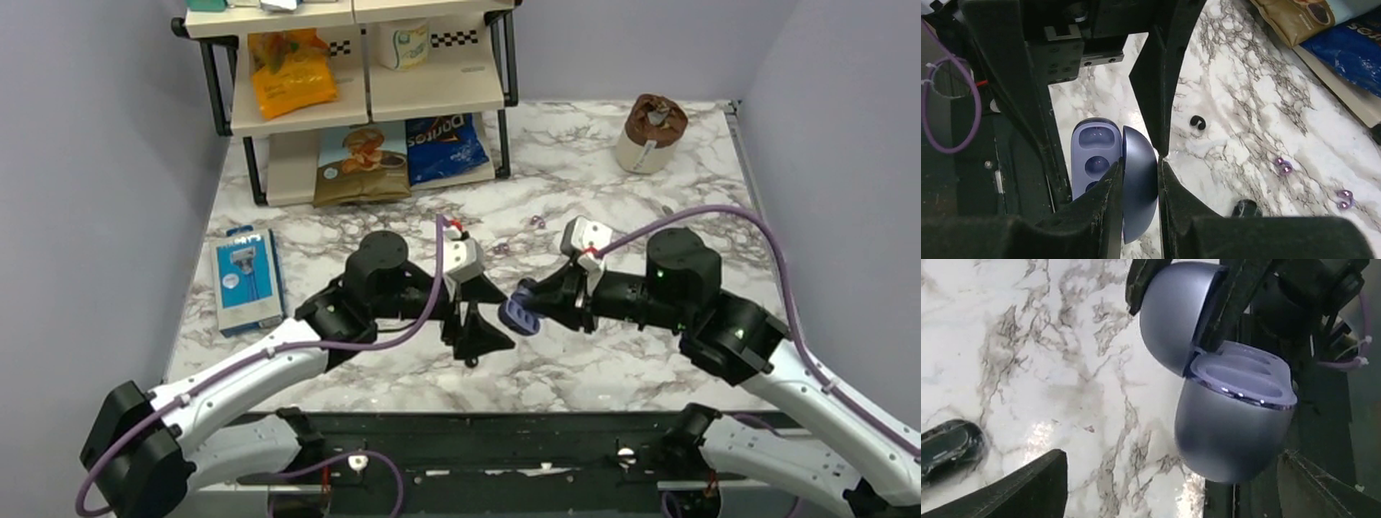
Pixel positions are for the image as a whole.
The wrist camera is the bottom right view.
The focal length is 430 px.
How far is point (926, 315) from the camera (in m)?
0.392
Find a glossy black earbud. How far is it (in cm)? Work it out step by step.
Pixel: (936, 451)
Edge pixels: (925, 431), (948, 477)
Size in the image = √((948 − 925)² + (477 − 431)²) = 51 px
True size ≈ 3.9 cm
Depth = focal length × true size ÷ size in the image = 430 × 3.9 ÷ 51 = 32.9 cm
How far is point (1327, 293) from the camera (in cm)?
38.1
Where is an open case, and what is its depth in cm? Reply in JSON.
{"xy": [1231, 425], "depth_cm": 9.4}
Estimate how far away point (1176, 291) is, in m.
0.097
